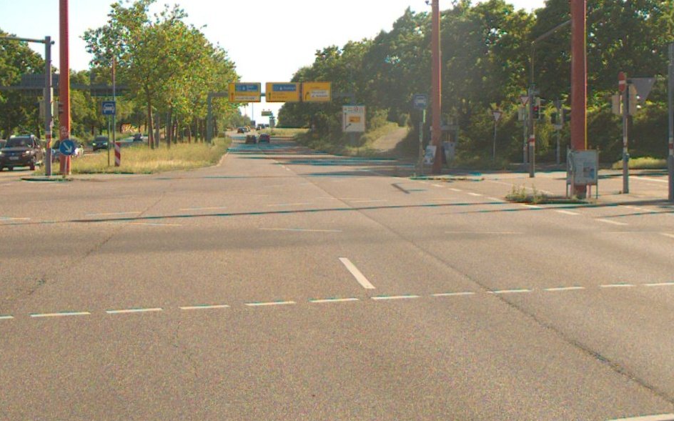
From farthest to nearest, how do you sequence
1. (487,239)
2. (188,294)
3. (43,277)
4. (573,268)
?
(487,239) > (573,268) > (43,277) > (188,294)

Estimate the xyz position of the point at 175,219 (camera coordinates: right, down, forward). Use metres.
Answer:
(-3.07, 0.18, 21.83)

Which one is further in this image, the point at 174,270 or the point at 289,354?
the point at 174,270

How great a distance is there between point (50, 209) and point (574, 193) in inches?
551

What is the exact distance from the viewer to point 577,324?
34.0 feet

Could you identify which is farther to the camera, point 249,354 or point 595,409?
point 249,354

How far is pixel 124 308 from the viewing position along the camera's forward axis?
1075 cm

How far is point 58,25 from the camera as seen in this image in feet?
154

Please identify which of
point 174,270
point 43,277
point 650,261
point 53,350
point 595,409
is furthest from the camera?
point 650,261

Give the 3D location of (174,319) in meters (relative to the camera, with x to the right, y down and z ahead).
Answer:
(-1.43, 0.92, 10.13)

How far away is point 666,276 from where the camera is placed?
1397cm

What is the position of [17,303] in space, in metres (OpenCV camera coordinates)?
(-3.10, 0.86, 11.04)

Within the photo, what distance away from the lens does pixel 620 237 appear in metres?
19.0

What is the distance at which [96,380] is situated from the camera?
7.75 meters

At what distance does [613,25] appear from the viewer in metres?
63.4

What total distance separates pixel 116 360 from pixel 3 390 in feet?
4.27

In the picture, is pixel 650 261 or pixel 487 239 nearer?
pixel 650 261

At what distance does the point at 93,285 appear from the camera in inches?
480

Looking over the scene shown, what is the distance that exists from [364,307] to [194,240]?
695cm

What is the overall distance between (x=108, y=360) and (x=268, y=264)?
20.4 feet

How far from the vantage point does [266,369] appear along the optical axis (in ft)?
26.3

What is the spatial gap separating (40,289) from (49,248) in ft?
14.3

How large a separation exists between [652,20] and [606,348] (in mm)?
58092
